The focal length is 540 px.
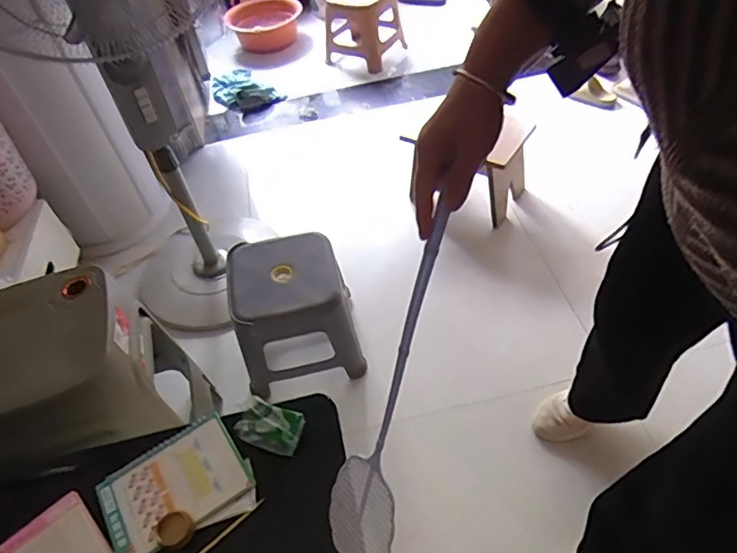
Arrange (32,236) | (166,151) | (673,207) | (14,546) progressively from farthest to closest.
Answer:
(32,236) > (166,151) > (14,546) > (673,207)

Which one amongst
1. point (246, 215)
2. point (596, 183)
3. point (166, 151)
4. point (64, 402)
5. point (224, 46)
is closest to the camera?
point (64, 402)

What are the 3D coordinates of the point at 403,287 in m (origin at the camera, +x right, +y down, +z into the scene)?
(0.113, 0.036, 1.754)

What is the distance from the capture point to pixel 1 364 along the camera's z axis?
0.780m

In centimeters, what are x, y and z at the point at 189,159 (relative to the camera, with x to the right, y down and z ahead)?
(-62.2, -40.5, 186.0)

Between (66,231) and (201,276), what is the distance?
391 millimetres

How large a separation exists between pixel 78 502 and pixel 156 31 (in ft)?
2.519

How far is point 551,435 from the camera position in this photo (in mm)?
1108

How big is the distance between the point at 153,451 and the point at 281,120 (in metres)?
1.639

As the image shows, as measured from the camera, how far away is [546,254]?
156.7 cm

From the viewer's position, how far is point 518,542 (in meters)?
1.009

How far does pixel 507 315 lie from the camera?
1.522 m

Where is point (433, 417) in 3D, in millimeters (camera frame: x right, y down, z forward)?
(142, 311, 1181)

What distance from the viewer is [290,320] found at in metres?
1.101

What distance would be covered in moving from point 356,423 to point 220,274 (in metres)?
0.591

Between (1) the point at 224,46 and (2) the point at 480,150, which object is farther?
(1) the point at 224,46

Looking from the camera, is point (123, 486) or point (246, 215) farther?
point (246, 215)

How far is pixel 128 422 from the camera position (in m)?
0.829

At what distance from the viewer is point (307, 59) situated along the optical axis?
2502 mm

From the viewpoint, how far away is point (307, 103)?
2.210 meters

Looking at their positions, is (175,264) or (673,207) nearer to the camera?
(673,207)

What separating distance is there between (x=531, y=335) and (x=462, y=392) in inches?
10.17

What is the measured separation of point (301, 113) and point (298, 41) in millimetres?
589
